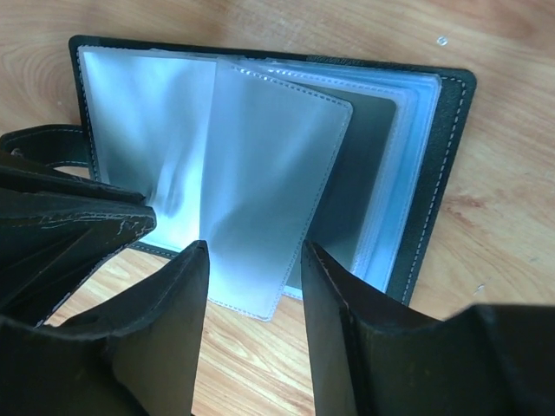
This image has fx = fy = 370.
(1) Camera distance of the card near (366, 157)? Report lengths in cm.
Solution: around 13.6cm
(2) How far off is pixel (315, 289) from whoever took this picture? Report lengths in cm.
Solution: around 11.0cm
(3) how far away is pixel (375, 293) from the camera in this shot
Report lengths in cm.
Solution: around 9.3cm
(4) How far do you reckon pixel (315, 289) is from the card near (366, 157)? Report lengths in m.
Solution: around 0.054m
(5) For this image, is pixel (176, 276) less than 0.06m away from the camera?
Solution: no
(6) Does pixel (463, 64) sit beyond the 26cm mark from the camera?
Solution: no
